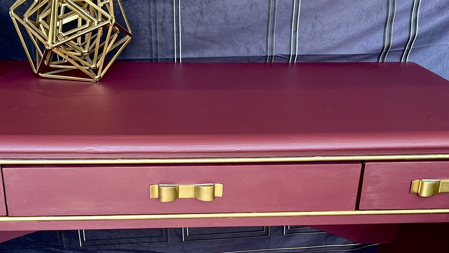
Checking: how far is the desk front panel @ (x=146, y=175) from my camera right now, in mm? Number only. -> 1152
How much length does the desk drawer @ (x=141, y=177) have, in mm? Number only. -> 549
